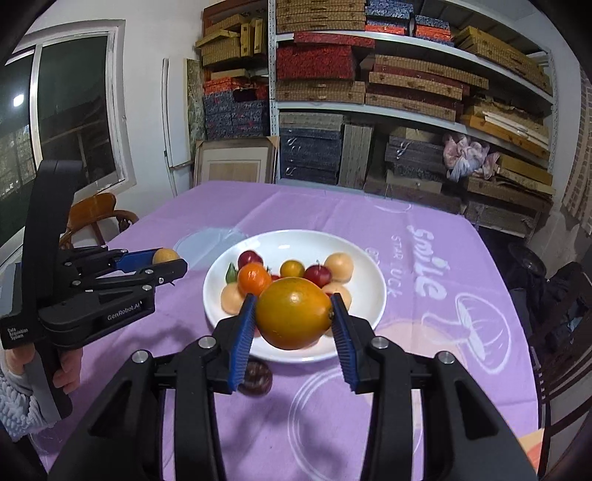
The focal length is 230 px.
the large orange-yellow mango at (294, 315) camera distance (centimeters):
10.1
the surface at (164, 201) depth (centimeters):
140.8
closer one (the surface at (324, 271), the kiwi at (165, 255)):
kiwi at (165, 255)
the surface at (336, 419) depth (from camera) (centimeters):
17.9
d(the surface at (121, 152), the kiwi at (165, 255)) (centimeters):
141.2
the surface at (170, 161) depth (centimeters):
135.4
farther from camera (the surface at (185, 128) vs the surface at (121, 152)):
surface at (185, 128)
